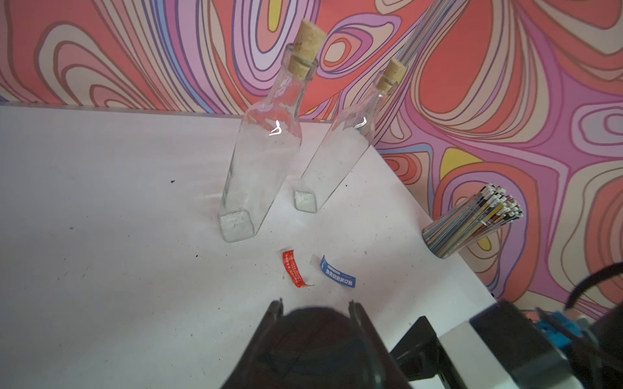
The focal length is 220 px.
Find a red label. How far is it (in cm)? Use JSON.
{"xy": [290, 266], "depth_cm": 34.9}
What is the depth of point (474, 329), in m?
0.128
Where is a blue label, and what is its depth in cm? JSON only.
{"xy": [342, 278], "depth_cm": 37.6}
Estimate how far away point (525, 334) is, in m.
0.113
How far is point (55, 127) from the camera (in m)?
0.315
